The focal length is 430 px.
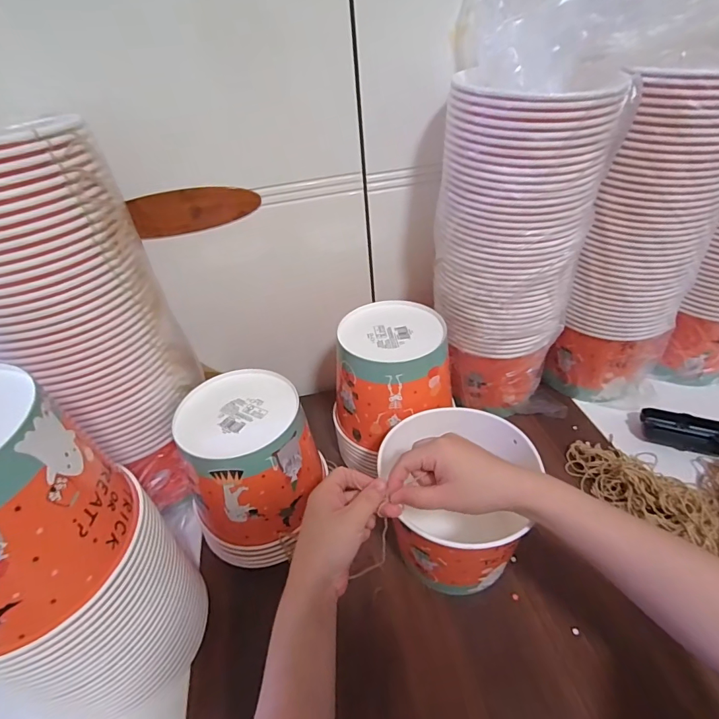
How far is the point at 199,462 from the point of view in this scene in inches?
16.41

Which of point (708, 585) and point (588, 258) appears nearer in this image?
point (708, 585)

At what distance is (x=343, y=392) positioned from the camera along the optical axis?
0.53 m

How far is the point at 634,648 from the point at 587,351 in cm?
35.8

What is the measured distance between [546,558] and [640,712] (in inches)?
5.57

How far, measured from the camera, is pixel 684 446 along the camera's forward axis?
596 mm

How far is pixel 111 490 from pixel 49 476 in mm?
61

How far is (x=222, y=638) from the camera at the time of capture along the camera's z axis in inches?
17.60

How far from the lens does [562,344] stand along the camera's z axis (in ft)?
2.06

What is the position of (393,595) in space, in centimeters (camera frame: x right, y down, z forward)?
(3.8, 25.8, 46.6)

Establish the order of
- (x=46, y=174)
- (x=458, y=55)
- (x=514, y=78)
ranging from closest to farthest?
(x=46, y=174), (x=514, y=78), (x=458, y=55)

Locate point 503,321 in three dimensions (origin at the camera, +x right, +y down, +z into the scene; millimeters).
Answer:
(174, -45, 513)

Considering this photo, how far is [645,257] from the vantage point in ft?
1.63

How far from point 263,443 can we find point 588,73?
1.652 feet

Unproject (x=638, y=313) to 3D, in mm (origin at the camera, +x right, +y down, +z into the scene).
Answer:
(358, -58, 543)

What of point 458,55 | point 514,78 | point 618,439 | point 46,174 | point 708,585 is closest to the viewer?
point 708,585

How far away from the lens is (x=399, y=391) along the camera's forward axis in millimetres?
480

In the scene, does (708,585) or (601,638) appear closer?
(708,585)

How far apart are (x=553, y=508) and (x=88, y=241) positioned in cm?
44.2

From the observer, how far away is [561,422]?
633mm

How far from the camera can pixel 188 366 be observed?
0.49 metres

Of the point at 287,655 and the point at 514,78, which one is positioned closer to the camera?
the point at 287,655
